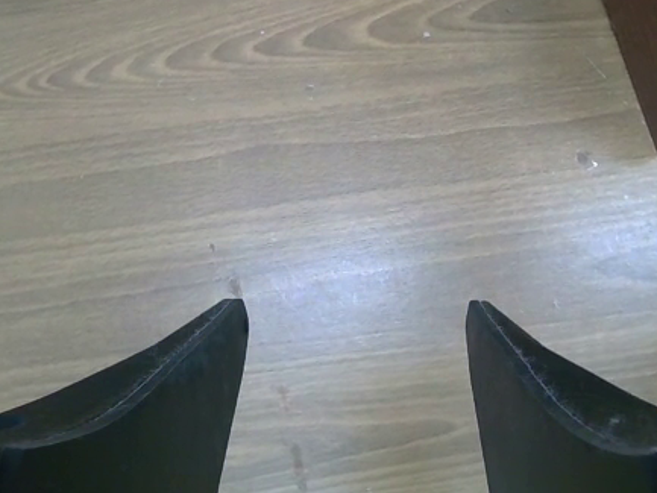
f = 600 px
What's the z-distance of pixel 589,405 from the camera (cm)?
approx. 7.9 cm
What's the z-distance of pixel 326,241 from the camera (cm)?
approx. 30.9 cm
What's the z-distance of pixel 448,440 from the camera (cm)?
approx. 28.7 cm
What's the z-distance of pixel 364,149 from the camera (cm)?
approx. 31.4 cm
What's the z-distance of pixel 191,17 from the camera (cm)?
approx. 33.8 cm
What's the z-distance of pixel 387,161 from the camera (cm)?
approx. 31.2 cm
